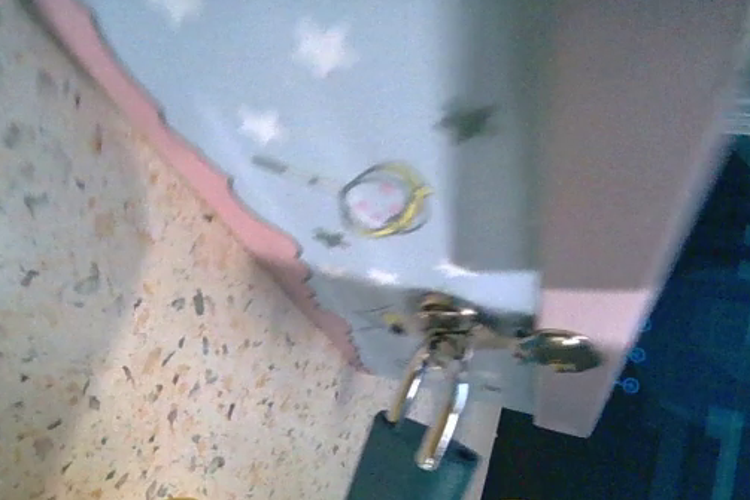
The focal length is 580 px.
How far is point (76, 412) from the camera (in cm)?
8.8
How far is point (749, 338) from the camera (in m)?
0.638
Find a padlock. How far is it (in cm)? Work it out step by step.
Position in the image: (415, 470)
Edge pixels: (371, 425), (475, 470)
Apparent size = sqrt((475 - 371)^2 + (470 - 425)^2) = 113 px
Physical size ≈ 2.4 cm
Depth = focal length * physical size / apparent size = 580 * 2.4 / 113 = 12.3 cm
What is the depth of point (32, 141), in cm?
7.3
